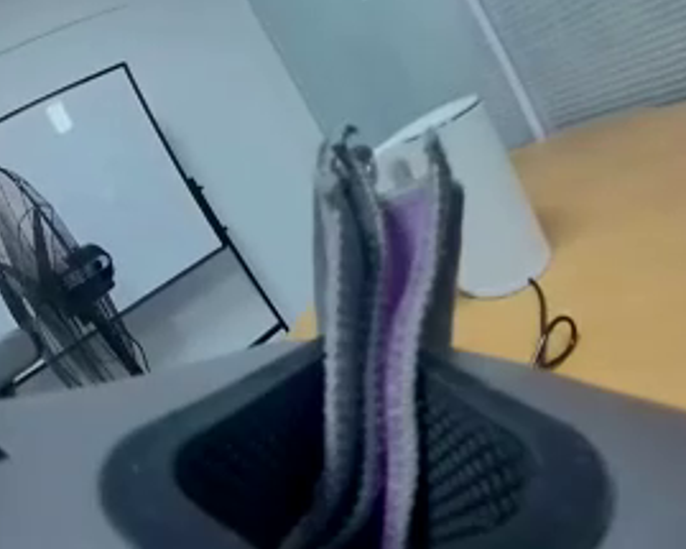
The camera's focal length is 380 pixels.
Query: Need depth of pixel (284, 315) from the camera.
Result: Approx. 202.7 centimetres
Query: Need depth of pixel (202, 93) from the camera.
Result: Approx. 172.2 centimetres
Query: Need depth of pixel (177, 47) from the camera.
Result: Approx. 164.0 centimetres
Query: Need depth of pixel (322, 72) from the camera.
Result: Approx. 153.5 centimetres
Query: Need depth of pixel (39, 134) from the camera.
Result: Approx. 123.9 centimetres
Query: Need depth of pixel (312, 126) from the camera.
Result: Approx. 189.8 centimetres
